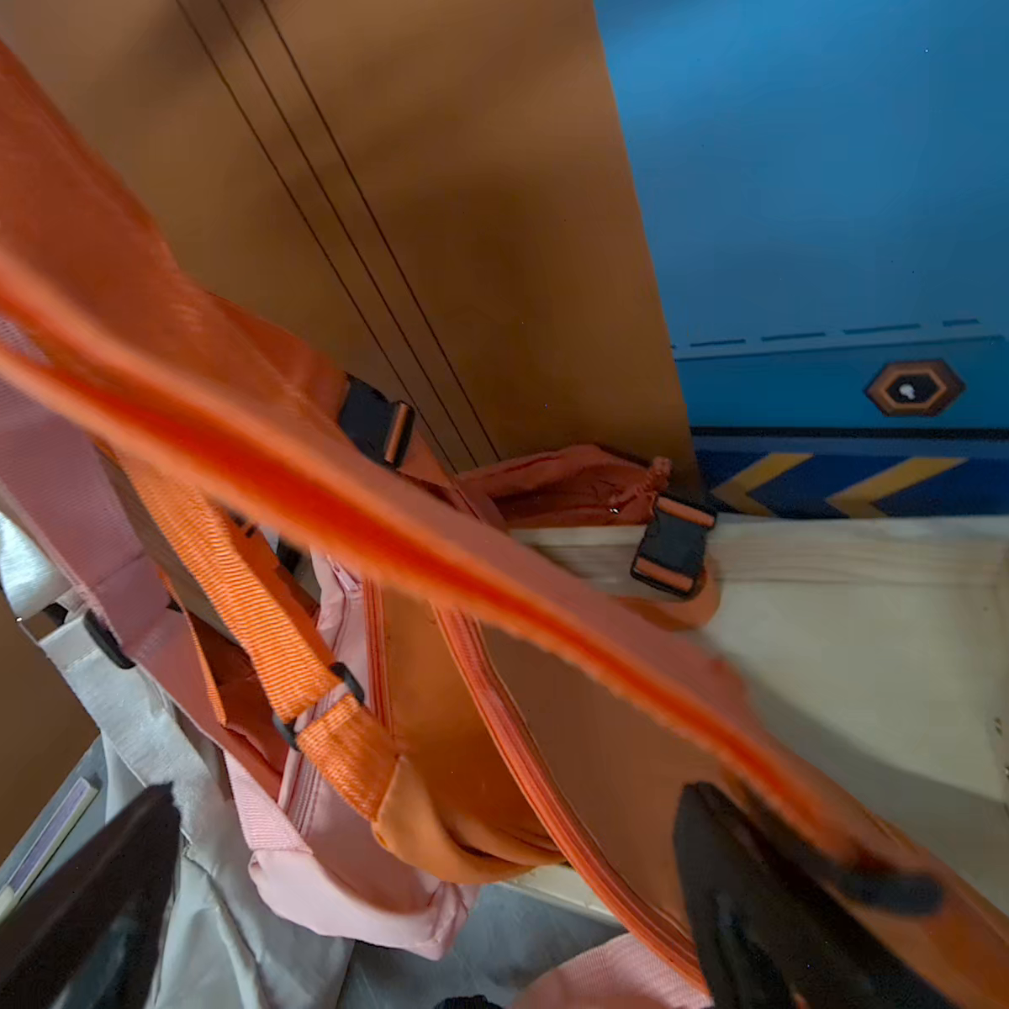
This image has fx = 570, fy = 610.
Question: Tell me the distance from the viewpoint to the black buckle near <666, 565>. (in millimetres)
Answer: 393

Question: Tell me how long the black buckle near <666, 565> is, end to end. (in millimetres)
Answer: 61

